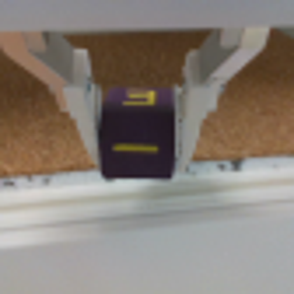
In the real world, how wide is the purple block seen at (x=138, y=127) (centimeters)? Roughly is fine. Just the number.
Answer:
3
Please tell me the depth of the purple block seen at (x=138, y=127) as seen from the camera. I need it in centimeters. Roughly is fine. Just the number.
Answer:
17
